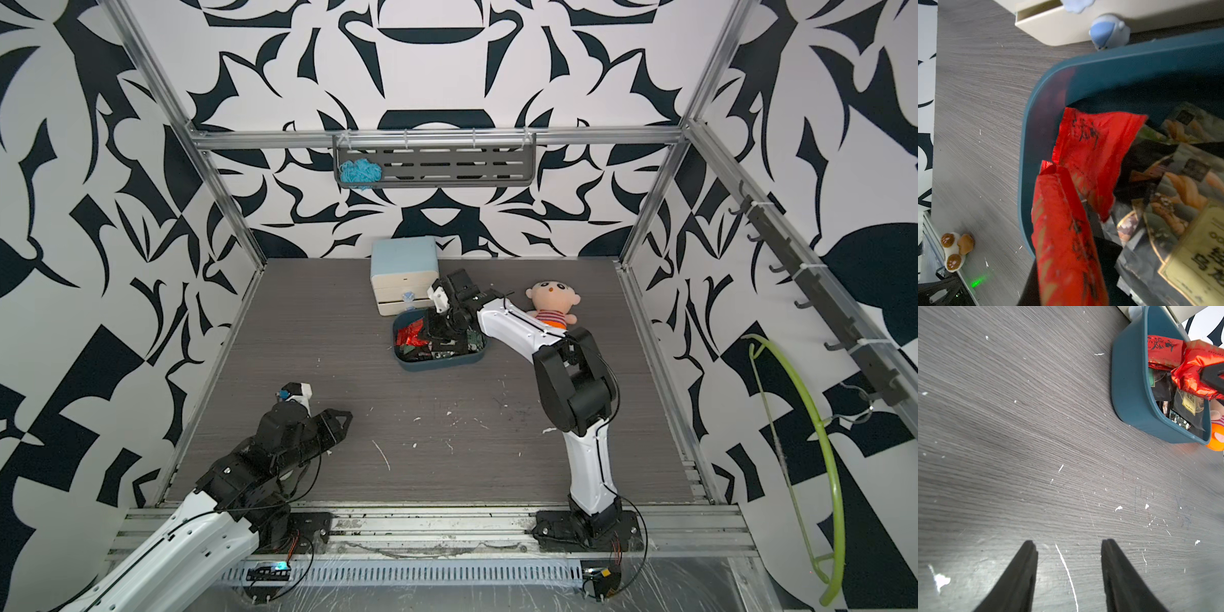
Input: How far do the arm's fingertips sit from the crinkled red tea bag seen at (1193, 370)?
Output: 9.7 inches.
